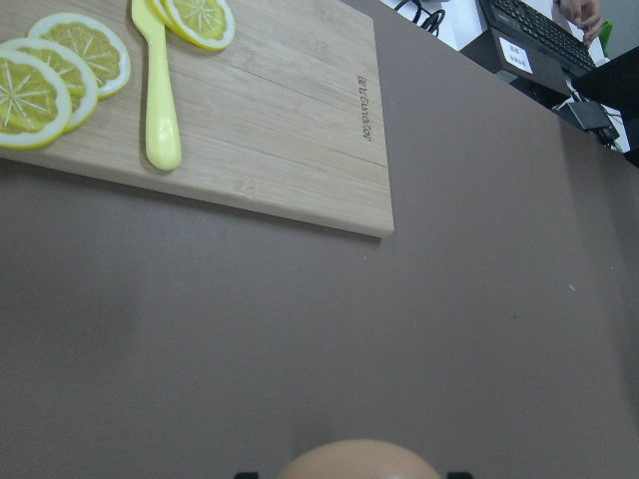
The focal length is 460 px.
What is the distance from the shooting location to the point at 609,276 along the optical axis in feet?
2.174

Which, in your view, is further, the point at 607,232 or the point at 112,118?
the point at 607,232

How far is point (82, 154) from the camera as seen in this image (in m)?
0.270

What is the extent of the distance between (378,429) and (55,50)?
0.334 m

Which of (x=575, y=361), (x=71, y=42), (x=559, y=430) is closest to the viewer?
(x=71, y=42)

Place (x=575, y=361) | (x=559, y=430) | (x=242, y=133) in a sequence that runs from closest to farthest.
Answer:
(x=242, y=133), (x=559, y=430), (x=575, y=361)

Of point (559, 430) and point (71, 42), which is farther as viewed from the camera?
point (559, 430)

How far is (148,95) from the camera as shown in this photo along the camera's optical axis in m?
0.301

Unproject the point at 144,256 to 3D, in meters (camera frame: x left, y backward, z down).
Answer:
(0.109, -0.289, 0.009)

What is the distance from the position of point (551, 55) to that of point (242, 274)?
97.3 centimetres

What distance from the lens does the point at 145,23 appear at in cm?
31.6

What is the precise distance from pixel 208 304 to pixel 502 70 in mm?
676

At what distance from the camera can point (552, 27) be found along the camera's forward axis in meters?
1.070

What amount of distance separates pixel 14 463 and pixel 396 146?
0.393 m

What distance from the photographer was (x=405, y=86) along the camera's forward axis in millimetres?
512

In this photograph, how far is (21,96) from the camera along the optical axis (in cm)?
25.3

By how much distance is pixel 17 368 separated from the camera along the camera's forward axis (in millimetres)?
234

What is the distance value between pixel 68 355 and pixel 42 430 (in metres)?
0.038

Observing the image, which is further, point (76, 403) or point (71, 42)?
point (71, 42)

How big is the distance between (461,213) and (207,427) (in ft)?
1.126

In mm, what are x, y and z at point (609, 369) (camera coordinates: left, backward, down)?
(-364, -582, 160)

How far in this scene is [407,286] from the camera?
1.370ft

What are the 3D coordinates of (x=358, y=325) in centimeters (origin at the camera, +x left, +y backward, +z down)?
(-3.1, -37.2, 6.7)
